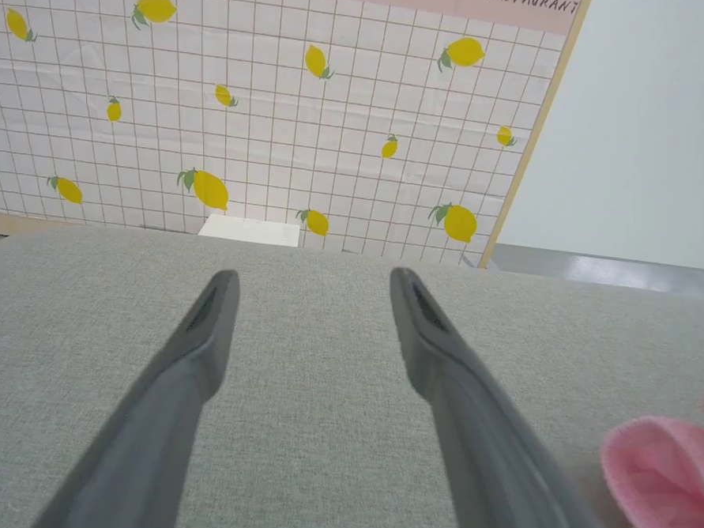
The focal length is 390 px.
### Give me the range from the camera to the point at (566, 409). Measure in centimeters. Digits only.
27.5

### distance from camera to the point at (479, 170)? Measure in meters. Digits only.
0.890

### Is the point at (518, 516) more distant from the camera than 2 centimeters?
yep

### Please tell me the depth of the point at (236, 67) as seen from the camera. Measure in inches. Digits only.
28.8

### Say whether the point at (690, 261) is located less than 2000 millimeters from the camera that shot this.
yep

